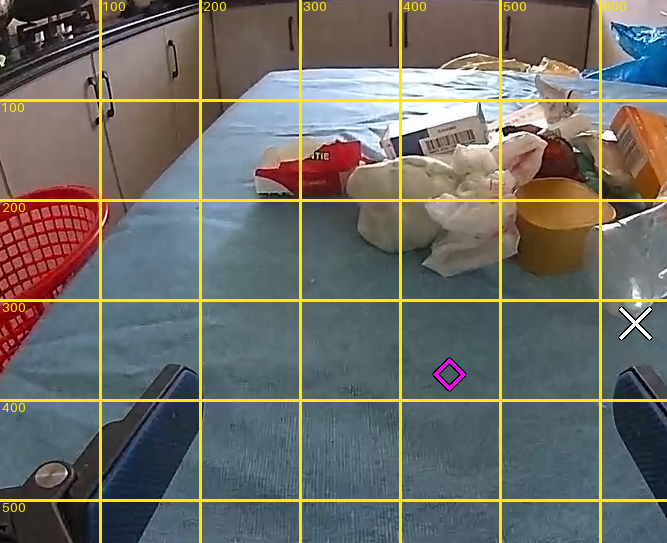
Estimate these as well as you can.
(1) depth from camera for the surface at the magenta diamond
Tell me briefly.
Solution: Around 20.5 centimetres.
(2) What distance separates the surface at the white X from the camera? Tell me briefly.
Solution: The depth is 21.3 centimetres.
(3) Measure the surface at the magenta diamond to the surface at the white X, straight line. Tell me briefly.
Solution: Somewhere around 10.5 centimetres.
